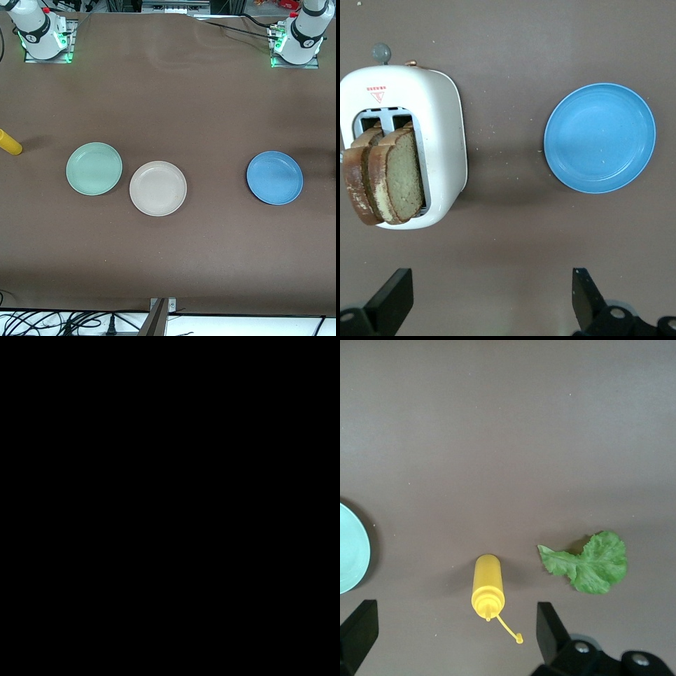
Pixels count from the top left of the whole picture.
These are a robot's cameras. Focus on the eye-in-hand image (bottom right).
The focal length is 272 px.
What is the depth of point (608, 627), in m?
0.538
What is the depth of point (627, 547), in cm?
50.2
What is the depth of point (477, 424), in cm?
46.7
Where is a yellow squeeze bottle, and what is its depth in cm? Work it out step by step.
Pixel: (488, 585)
Endpoints: (473, 607), (504, 598)
Apparent size = √((504 - 473)² + (607 - 598)²) = 32 px
Real size ≈ 4.6 cm
Distance = focal length × real size / apparent size = 272 × 4.6 / 32 = 39.1 cm
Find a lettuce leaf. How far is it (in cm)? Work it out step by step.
Pixel: (591, 562)
Endpoints: (552, 573), (626, 557)
Apparent size = √((626 - 552)² + (573 - 557)²) = 76 px
Real size ≈ 14.1 cm
Distance = focal length × real size / apparent size = 272 × 14.1 / 76 = 50.5 cm
